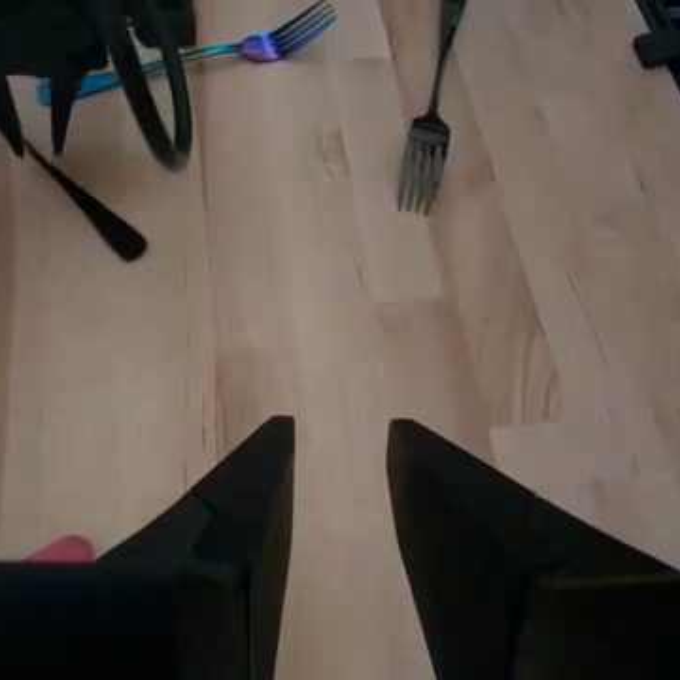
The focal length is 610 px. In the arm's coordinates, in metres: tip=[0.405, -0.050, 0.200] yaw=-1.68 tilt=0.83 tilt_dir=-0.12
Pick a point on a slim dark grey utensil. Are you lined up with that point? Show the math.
Slim dark grey utensil: pixel (425, 157)
Going straight down, the gripper lands at: (315, 585)
Error right in the picture ≈ 0.072 m
Error up in the picture ≈ 0.248 m
Picture right, in the arm's axes = (cos(yaw), sin(yaw)) = (cos(-1.68), sin(-1.68)) = (-0.109, -0.994)
Picture up, in the arm's axes = (-sin(yaw), cos(yaw)) = (0.994, -0.109)
Move = error right * picture right + error up * picture up = 0.072 * (-0.109, -0.994) + 0.248 * (0.994, -0.109) = (0.239, -0.099) m
New position = tip + move = (0.405, -0.050) + (0.239, -0.099) = (0.644, -0.149) m
Length of the move = sqrt(0.239^2 + (-0.099)^2) = 0.259 m
Lined up (within 0.02 m)? 0.259 >= 0.02, so no
